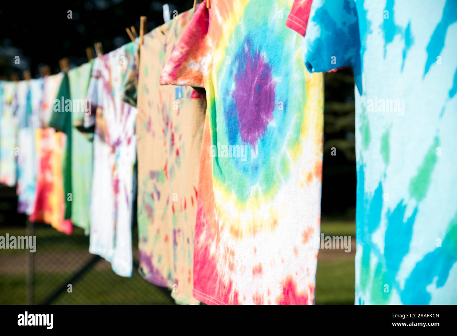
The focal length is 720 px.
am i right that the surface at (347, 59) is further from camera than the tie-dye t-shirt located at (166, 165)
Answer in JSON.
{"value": false}

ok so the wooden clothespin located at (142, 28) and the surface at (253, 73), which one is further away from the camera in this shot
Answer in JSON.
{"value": "wooden clothespin located at (142, 28)"}

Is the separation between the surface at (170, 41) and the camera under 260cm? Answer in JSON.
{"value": true}

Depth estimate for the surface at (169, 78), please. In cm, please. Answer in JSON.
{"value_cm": 153.4}

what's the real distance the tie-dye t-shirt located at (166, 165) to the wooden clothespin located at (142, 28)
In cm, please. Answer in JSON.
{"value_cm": 37.7}

